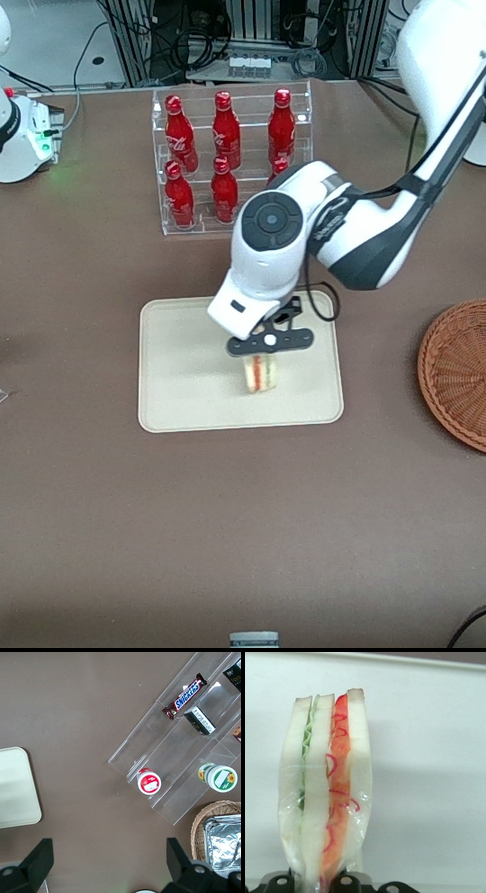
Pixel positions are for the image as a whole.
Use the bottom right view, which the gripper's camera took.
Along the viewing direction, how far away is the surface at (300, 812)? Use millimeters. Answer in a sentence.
The range from the camera to the surface at (300, 812) is 130 millimeters.

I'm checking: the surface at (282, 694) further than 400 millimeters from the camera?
No.

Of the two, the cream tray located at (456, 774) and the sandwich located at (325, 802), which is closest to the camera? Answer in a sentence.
Depth-wise, of the cream tray located at (456, 774) and the sandwich located at (325, 802), the nearer is the sandwich.

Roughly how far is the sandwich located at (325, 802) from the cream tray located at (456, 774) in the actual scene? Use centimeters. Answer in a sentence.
The distance of the sandwich located at (325, 802) from the cream tray located at (456, 774) is about 21.6 centimeters.

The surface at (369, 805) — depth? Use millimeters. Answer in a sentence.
From where the picture was taken, the surface at (369, 805) is about 133 millimeters away.

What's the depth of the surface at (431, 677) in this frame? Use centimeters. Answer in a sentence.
The distance between the lens and the surface at (431, 677) is 28.7 centimeters.

